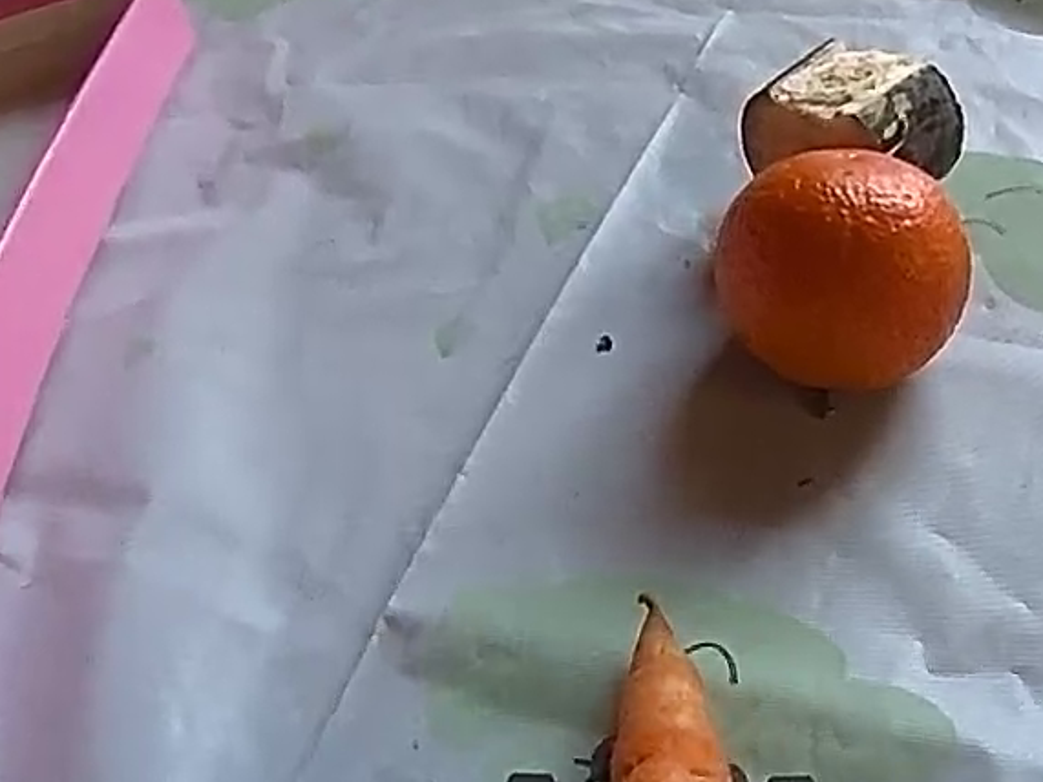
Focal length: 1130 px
is the orange @ x=839, y=264 too wide for a gripper opening of 9 cm? No.
Does the orange @ x=839, y=264 have to move left or right to be centred horizontally in the picture? Left.
